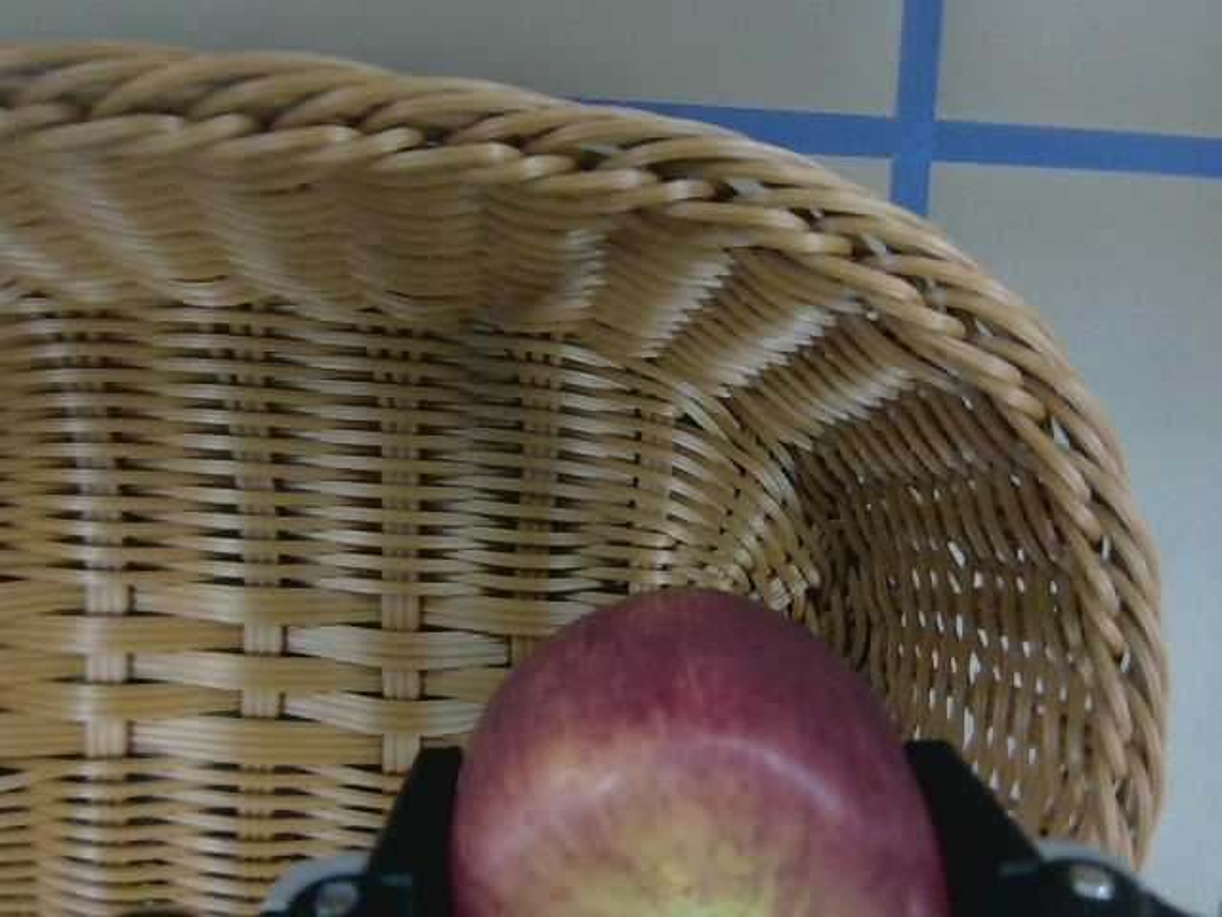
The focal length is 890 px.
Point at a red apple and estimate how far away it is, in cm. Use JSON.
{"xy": [680, 759], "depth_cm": 12.1}
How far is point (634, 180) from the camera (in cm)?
14.5
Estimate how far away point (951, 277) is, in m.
0.152
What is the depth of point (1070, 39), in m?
0.221
